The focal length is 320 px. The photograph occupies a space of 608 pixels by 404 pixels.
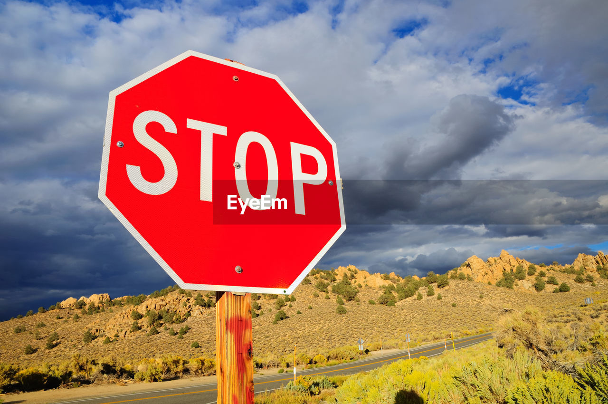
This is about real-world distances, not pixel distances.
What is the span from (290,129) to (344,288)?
6221cm

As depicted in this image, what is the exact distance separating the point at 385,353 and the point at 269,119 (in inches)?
1219

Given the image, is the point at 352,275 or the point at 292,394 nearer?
the point at 292,394

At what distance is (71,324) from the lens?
51125 mm

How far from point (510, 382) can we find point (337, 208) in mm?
6653

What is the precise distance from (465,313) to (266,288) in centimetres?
5595

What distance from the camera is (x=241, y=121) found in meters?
1.69

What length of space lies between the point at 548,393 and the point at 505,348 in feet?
28.2

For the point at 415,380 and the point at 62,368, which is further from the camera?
the point at 62,368

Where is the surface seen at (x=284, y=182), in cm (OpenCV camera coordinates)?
(-10, -10, 167)

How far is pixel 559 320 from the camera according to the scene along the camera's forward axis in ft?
72.3

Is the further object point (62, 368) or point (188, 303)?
point (188, 303)

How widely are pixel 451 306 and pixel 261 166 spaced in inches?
2365

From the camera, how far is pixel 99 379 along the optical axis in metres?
18.4

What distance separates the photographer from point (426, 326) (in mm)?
43031

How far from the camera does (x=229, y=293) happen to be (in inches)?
55.7

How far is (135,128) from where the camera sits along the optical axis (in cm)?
137

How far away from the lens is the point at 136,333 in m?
45.8

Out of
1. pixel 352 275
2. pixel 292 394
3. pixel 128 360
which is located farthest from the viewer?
pixel 352 275

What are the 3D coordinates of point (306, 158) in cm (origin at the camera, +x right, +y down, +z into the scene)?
(1, -25, 185)

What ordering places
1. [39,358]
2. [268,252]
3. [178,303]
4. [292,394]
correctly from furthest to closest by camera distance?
1. [178,303]
2. [39,358]
3. [292,394]
4. [268,252]

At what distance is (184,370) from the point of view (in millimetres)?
21516

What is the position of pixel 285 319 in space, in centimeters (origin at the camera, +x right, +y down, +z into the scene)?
(-267, 1717, 4681)
